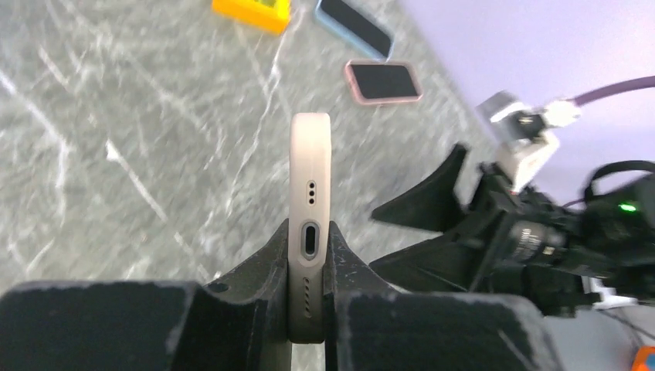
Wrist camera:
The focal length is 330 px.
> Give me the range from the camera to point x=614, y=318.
It's about 733 mm away.
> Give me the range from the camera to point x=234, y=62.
It's about 433 mm away.
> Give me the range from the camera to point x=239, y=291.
It's about 72 mm away.
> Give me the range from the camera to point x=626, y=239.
It's about 229 mm away.
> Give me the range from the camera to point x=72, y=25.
It's about 347 mm away.
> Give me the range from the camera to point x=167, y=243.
It's about 334 mm away.
